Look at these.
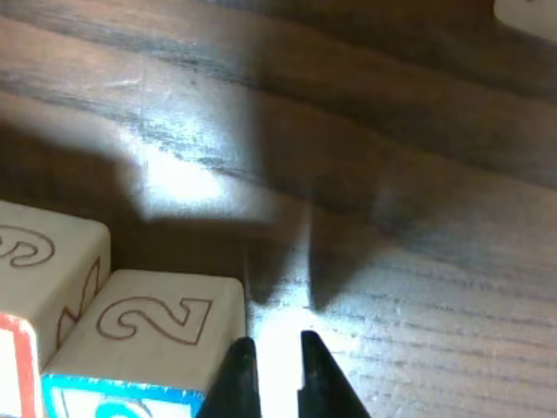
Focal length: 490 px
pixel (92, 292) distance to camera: 92 millimetres.
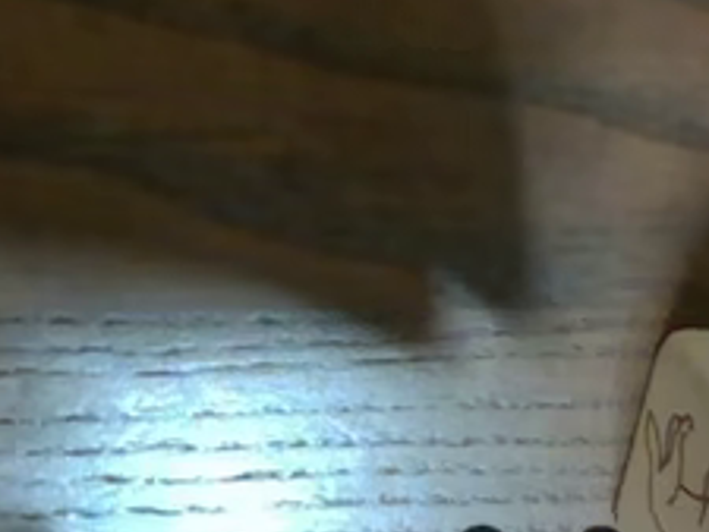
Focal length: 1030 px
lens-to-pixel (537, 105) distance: 102 millimetres.
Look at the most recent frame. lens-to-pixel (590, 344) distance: 114 millimetres.
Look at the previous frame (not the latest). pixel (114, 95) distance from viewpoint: 86 millimetres.
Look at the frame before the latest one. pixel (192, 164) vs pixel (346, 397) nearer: Pixel (346, 397).
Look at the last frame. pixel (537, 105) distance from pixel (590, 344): 29 millimetres.
